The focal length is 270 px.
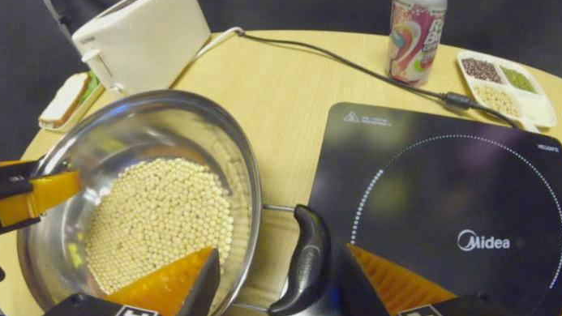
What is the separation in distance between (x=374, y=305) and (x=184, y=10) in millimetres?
476

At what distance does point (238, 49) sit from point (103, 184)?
340 millimetres

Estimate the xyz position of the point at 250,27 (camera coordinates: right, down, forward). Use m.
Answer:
(-0.067, -0.341, 0.531)

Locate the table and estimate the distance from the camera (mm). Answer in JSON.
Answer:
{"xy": [288, 88], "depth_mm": 339}

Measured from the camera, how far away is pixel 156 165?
236 mm

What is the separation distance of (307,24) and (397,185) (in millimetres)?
469

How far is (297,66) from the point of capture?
1.215 ft

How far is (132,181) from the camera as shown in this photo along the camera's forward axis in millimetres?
231

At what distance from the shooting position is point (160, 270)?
0.110 m

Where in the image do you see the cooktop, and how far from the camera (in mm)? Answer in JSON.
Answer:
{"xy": [451, 202], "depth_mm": 162}

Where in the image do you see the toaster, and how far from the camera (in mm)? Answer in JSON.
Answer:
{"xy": [143, 36], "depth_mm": 281}

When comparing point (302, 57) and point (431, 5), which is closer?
point (431, 5)

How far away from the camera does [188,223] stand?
0.202 metres

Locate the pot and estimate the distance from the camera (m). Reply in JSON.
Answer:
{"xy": [143, 194], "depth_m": 0.221}

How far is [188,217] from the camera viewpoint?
0.673 feet

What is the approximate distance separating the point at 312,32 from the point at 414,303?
0.491 metres

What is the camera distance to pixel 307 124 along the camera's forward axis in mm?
294

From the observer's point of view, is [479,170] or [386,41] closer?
[479,170]

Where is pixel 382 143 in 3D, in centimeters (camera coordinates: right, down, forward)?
(8.6, -1.3, 21.1)

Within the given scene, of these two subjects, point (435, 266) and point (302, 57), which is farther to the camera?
point (302, 57)

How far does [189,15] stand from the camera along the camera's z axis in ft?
1.198
